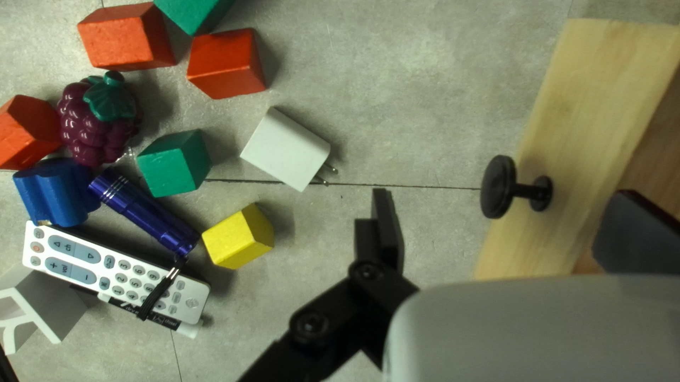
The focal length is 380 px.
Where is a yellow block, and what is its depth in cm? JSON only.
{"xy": [239, 239], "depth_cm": 28.5}
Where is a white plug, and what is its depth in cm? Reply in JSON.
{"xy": [287, 151], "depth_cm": 26.6}
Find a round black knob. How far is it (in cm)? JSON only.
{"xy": [506, 191], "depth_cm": 17.0}
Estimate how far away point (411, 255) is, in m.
0.338
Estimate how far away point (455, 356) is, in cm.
6.8
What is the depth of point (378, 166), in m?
0.299
